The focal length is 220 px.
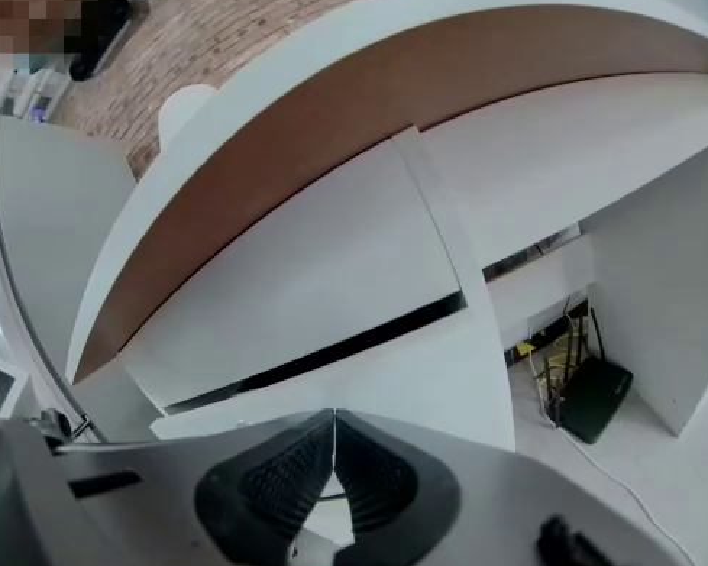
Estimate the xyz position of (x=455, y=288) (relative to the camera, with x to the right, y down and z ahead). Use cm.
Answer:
(5.0, 0.2, 10.4)

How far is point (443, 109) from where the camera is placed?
7.7 cm

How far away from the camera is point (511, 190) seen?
0.095m

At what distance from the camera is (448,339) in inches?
4.46

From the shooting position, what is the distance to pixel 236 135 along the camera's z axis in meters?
0.038

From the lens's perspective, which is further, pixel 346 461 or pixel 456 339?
pixel 456 339

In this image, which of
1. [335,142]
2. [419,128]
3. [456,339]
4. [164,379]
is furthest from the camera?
[164,379]

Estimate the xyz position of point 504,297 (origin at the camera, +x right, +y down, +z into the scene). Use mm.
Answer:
(390, 32, 513)

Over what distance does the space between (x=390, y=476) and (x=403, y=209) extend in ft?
0.348

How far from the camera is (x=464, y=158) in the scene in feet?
0.302

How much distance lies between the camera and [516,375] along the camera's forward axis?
26.76 inches

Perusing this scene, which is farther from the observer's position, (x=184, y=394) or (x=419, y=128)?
(x=184, y=394)

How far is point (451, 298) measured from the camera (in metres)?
0.109

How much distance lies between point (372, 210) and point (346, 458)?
0.118 m

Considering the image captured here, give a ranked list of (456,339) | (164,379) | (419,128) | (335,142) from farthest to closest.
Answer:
(164,379), (456,339), (419,128), (335,142)

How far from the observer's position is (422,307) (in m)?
0.109

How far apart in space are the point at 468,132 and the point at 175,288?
18.7 centimetres

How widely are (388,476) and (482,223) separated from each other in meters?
0.116

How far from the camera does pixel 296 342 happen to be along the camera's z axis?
0.120 m

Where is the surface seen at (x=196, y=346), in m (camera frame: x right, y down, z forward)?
(-0.113, 0.045, 0.130)

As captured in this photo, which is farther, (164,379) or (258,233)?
(164,379)

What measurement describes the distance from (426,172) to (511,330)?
800mm

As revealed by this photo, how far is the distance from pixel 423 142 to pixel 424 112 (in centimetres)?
1.4
